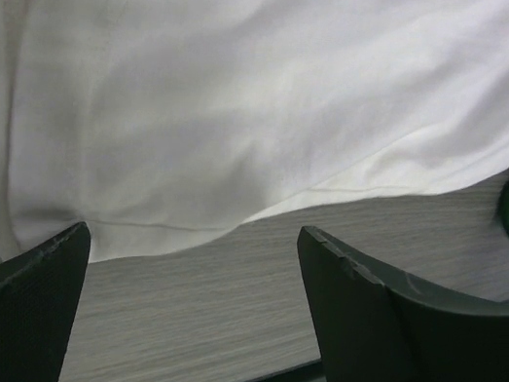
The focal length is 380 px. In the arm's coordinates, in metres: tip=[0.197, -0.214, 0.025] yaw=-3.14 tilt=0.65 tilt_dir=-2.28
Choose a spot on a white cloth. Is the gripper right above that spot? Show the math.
White cloth: at (201, 94)
Going straight down, the gripper lands at: (173, 211)
Error right in the picture ~ 0.013 m
Error up in the picture ~ 0.050 m
Picture right, in the arm's axes = (cos(yaw), sin(yaw)) = (cos(-3.14), sin(-3.14)) = (-1.000, -0.002)
Picture up, in the arm's axes = (-sin(yaw), cos(yaw)) = (0.002, -1.000)
Move = error right * picture right + error up * picture up = 0.013 * (-1.000, -0.002) + 0.050 * (0.002, -1.000) = (-0.013, -0.050) m
Target = tip + move = (0.197, -0.214) + (-0.013, -0.050) = (0.184, -0.264) m
Length of the move = sqrt((-0.013)**2 + (-0.050)**2) = 0.052 m
Lined up (within 0.02 m)? 0.052 >= 0.02, so no
